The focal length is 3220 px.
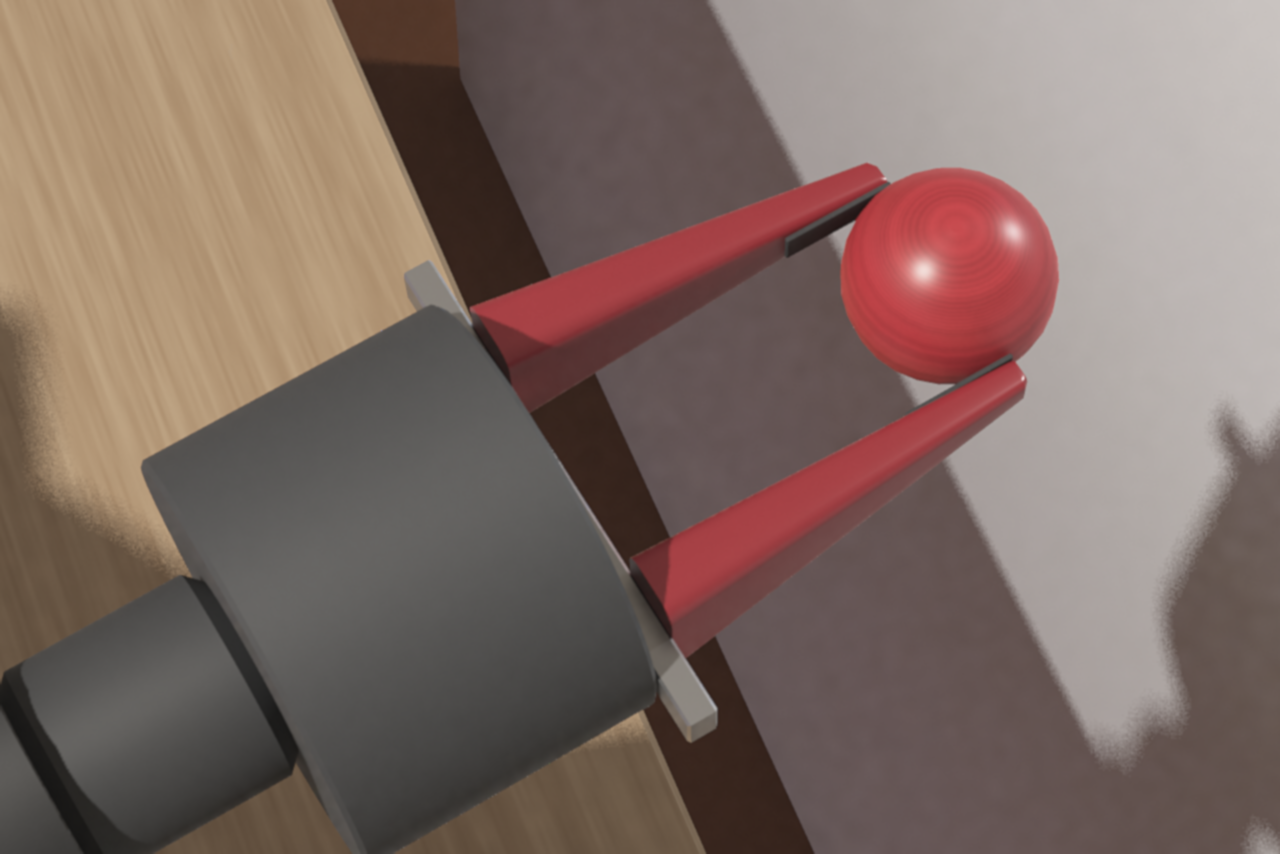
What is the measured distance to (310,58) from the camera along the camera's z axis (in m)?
0.983

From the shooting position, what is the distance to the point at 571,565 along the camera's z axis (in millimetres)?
533

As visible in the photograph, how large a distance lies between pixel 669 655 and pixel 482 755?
0.125 feet

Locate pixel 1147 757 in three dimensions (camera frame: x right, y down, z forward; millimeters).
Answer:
(183, 119, 1160)

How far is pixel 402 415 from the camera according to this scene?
538mm

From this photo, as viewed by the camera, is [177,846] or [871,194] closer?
[871,194]

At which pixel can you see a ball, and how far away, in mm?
(949, 274), 569 mm

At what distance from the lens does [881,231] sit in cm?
57.6

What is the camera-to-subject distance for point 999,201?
576mm

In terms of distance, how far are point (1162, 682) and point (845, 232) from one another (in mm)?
276

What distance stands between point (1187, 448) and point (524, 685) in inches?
20.58

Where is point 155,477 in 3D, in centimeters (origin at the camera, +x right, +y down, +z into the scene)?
(-8.2, 0.9, 54.4)

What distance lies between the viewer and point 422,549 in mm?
528

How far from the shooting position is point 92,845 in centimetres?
54.2

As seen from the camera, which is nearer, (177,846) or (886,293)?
(886,293)

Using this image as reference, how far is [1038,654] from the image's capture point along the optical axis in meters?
1.247

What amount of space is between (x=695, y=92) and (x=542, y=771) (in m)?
0.661
